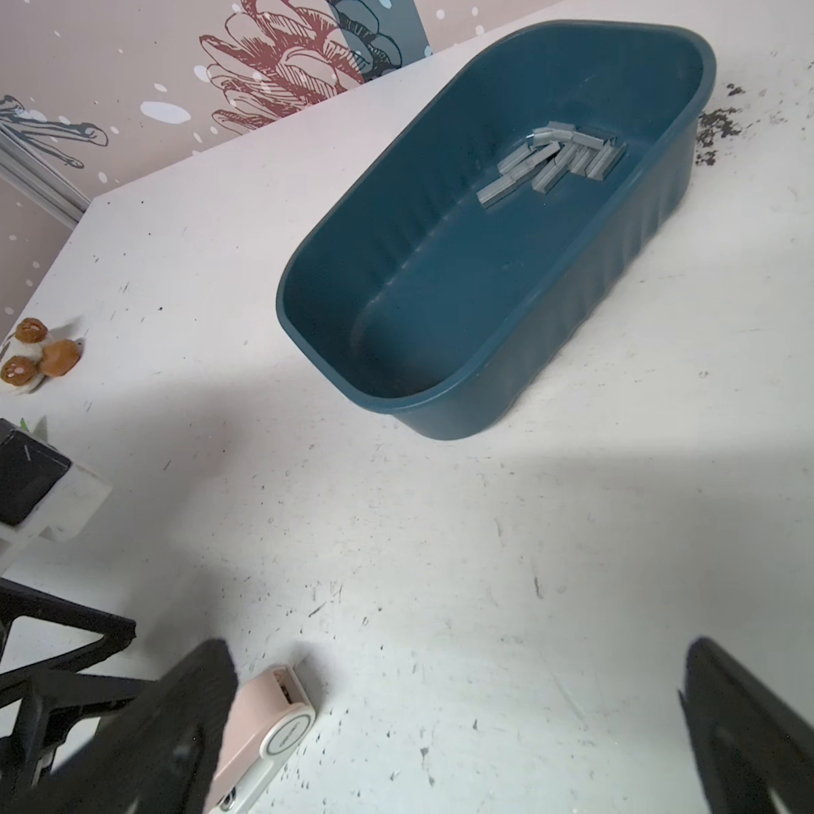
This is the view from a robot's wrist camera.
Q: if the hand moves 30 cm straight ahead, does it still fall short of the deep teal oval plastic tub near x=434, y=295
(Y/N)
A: N
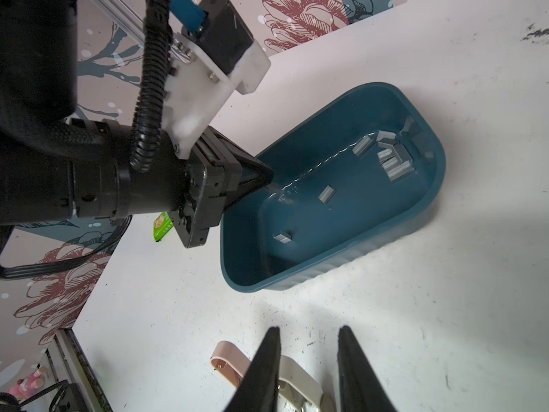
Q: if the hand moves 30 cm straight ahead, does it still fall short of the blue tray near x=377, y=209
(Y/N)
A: N
